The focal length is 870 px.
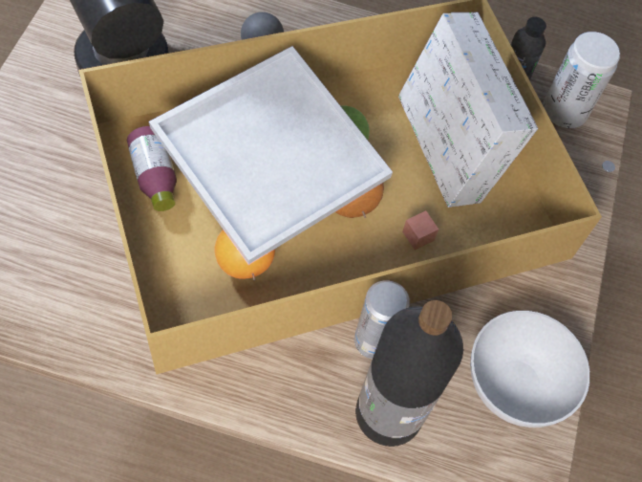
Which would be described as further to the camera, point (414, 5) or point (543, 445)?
point (414, 5)

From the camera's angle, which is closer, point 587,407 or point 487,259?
point 487,259

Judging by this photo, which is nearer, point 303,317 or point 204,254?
point 303,317

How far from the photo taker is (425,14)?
4.257 ft

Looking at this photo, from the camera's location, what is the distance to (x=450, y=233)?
1242 mm

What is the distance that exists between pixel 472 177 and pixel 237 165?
319 mm

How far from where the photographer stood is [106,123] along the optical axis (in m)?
1.284

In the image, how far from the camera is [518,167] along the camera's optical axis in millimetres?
1306

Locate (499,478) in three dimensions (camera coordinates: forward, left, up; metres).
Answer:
(1.082, -0.222, -0.297)

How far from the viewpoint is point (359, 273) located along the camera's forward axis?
1200 mm

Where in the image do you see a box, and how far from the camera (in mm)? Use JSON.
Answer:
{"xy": [465, 109], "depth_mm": 1174}

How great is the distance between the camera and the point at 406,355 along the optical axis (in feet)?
2.871

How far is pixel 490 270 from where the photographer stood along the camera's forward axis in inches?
46.25

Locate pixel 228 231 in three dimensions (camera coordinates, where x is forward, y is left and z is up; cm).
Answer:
(110.7, 11.6, 1.1)

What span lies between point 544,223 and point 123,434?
0.952m

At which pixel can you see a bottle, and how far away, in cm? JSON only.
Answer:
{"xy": [529, 44], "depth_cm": 130.8}

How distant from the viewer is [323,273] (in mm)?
1196

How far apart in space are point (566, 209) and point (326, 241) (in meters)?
0.340

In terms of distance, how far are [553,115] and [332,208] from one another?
0.428 m

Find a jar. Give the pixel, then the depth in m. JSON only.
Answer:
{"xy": [581, 79], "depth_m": 1.249}

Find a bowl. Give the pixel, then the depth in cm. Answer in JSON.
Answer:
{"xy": [529, 369], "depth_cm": 115.0}
